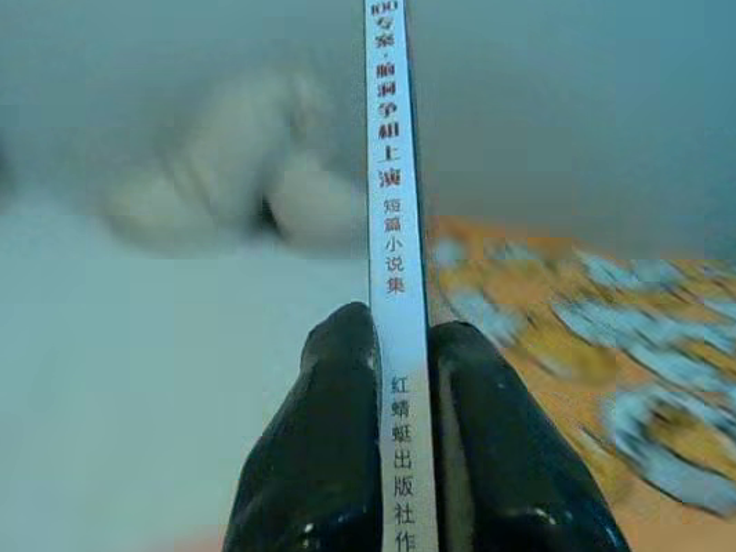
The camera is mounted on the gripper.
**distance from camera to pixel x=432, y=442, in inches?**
Somewhere near 3.4 in.

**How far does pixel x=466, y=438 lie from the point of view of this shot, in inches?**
The depth is 2.8 in.

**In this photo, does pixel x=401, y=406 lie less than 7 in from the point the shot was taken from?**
yes

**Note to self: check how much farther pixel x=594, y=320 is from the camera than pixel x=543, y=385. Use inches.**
Around 8.4 in, I think.

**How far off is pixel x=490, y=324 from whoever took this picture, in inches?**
Roughly 30.7 in.

